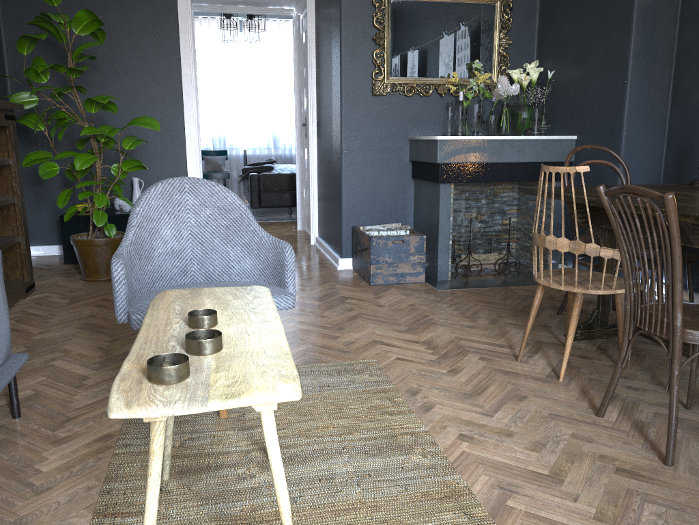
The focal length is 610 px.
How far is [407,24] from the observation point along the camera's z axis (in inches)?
168

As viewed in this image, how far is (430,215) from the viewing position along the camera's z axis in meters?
4.23

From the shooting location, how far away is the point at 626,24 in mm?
3547

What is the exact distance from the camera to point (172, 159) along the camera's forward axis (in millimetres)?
5230

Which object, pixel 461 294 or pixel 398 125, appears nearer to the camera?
pixel 461 294

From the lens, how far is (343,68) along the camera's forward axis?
168 inches

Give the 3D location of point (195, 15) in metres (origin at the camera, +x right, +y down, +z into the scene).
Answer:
(-2.39, -3.98, 9.39)

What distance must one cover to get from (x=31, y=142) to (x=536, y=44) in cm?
409

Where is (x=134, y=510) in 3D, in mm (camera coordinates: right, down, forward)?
(-563, 623, 1586)

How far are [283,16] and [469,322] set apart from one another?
7.95 meters

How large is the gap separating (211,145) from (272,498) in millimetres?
8611

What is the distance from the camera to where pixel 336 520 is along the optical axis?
1.54 metres

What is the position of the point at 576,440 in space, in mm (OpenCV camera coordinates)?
(733, 543, 1954)

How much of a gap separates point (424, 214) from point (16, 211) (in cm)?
266

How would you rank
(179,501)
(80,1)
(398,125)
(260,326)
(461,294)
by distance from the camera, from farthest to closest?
(80,1) → (398,125) → (461,294) → (179,501) → (260,326)

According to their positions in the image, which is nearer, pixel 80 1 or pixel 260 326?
pixel 260 326

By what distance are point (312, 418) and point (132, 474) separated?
0.62m

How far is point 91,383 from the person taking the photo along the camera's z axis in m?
2.42

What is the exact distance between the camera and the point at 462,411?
2.17 metres

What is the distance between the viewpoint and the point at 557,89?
14.1ft

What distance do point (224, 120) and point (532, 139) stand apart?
6556 mm

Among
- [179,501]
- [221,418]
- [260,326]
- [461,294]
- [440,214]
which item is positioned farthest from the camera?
[440,214]

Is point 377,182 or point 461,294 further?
point 377,182
